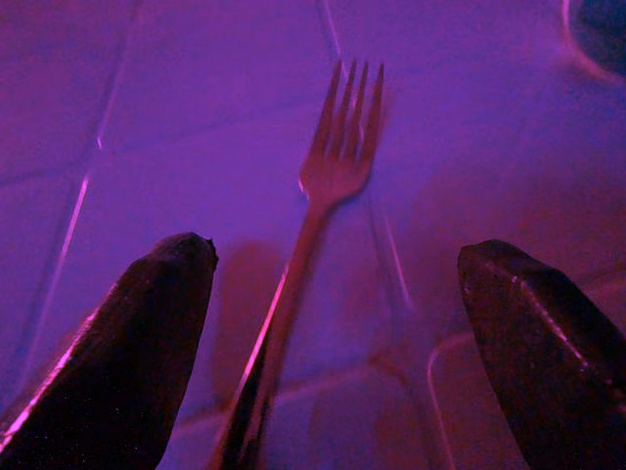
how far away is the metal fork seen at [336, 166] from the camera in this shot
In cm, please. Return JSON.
{"value_cm": 12.8}

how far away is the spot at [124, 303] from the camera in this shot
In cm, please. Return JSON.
{"value_cm": 6.6}

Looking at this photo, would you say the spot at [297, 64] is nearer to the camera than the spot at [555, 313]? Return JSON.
{"value": false}

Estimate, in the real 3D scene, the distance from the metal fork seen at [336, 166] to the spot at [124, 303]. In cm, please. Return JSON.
{"value_cm": 8.1}

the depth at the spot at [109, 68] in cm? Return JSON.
{"value_cm": 18.6}

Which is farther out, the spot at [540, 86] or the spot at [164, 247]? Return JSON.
{"value": "spot at [540, 86]"}

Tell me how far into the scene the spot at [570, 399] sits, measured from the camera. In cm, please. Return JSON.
{"value_cm": 6.1}

